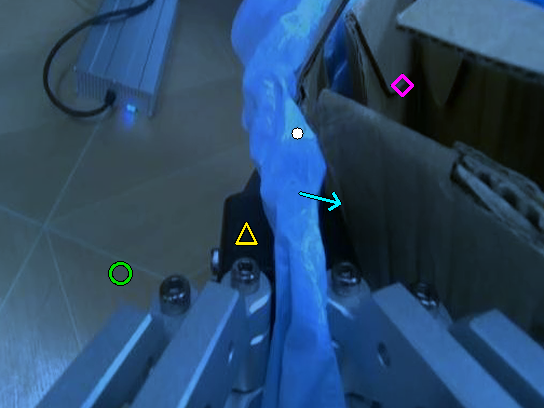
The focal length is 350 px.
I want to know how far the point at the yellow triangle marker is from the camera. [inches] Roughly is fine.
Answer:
4 inches
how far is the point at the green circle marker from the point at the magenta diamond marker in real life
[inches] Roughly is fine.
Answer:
17 inches
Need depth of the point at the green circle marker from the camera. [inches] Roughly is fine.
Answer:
19 inches
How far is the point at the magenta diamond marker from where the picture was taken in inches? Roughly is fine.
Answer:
5 inches
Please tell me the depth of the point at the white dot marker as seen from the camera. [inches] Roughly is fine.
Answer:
4 inches
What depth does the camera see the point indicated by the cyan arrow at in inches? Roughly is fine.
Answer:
5 inches
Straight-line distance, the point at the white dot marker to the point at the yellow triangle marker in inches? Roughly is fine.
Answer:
1 inch
